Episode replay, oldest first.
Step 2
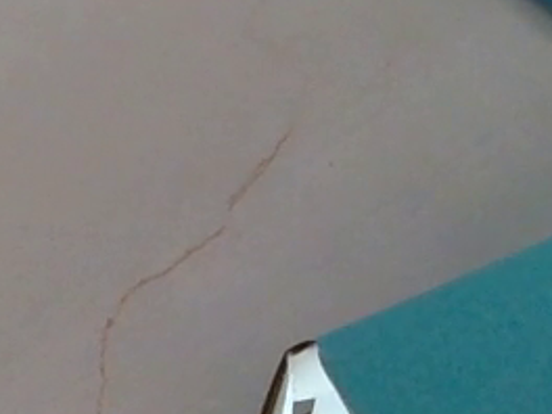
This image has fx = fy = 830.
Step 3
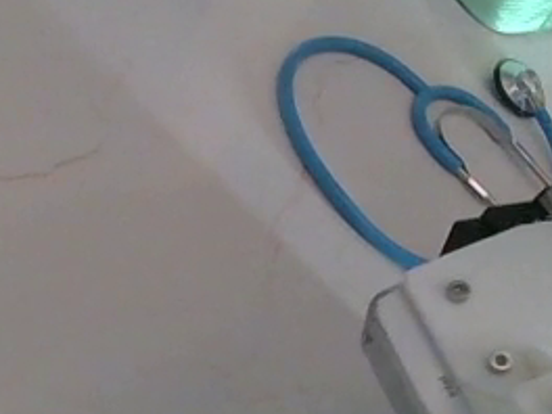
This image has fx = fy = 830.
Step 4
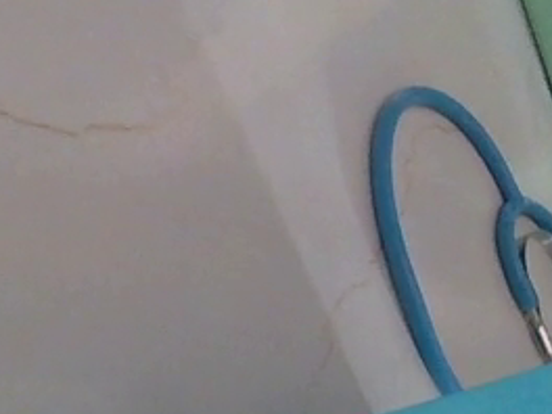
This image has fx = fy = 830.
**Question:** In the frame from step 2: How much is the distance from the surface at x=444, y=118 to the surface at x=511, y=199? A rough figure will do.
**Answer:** 3 centimetres

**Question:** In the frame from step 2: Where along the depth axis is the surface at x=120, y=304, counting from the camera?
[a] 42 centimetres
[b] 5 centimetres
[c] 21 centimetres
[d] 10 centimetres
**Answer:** [c]

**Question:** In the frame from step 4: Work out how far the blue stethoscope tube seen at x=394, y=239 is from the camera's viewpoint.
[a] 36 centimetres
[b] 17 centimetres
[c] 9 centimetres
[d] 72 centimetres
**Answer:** [a]

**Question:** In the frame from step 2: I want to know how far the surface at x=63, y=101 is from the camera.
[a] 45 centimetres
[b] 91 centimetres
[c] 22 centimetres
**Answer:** [c]

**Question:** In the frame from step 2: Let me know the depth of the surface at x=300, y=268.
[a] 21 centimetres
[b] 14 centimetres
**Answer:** [a]

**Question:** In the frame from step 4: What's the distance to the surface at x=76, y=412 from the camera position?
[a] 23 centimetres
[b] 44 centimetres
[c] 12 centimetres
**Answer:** [a]

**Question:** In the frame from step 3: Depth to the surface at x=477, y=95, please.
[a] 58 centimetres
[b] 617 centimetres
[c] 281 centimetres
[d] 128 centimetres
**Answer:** [a]

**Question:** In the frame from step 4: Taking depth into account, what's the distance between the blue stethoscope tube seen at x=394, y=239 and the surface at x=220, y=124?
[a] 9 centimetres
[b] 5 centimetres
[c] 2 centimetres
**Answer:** [a]

